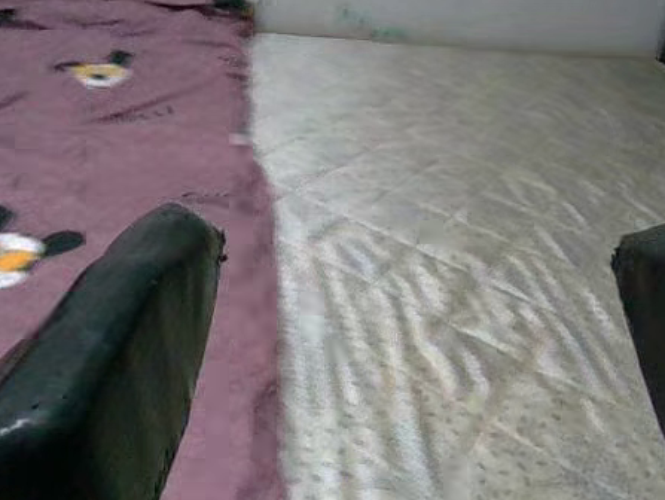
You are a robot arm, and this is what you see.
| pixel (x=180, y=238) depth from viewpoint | 87 millimetres |
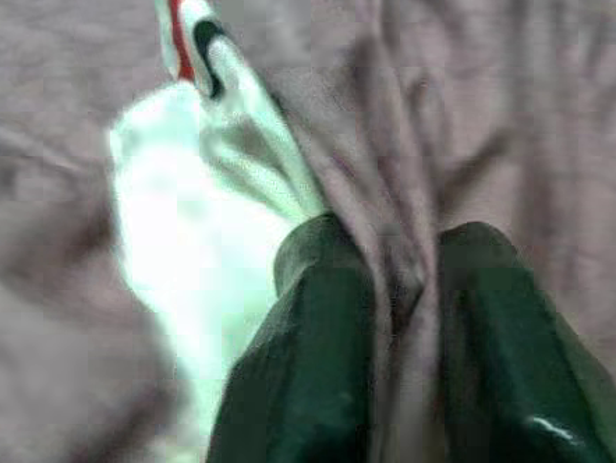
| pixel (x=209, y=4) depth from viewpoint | 110 millimetres |
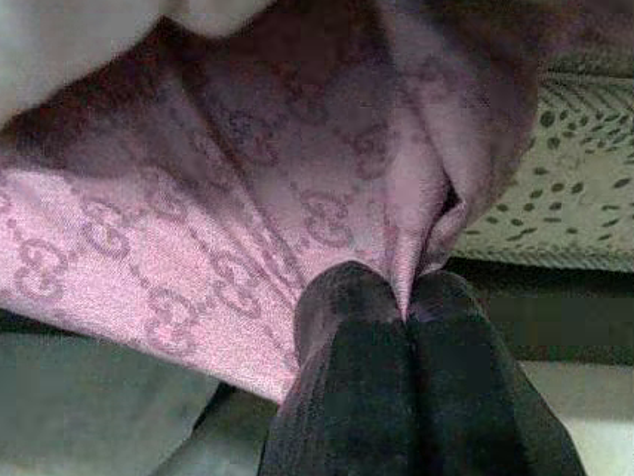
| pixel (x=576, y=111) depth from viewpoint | 226 millimetres |
